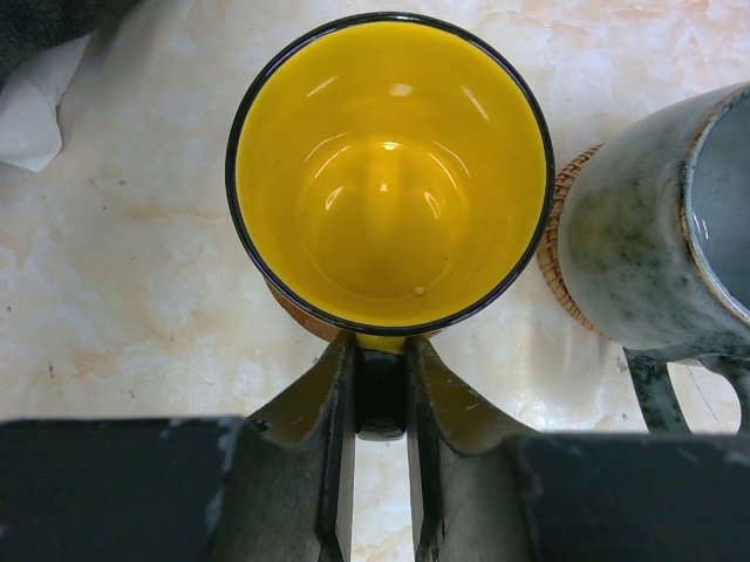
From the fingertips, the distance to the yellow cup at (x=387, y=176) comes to 0.066 metres.
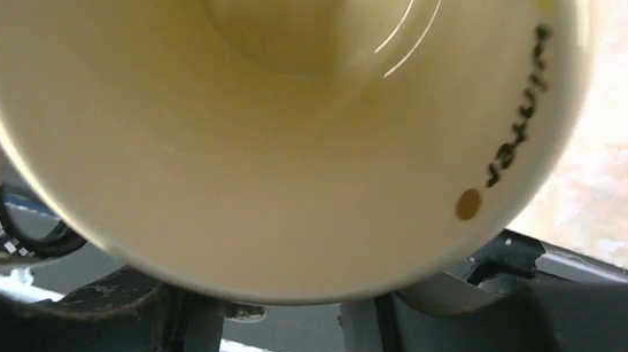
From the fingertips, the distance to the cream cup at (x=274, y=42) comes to 0.054 metres.
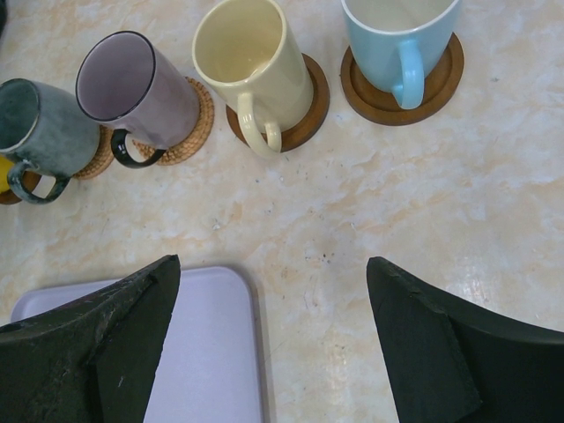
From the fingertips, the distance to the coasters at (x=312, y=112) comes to 0.224 metres.
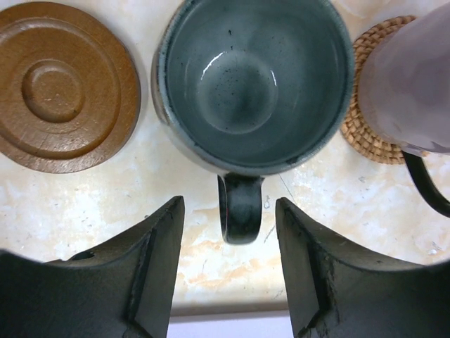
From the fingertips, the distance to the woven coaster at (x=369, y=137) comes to 0.128 metres.
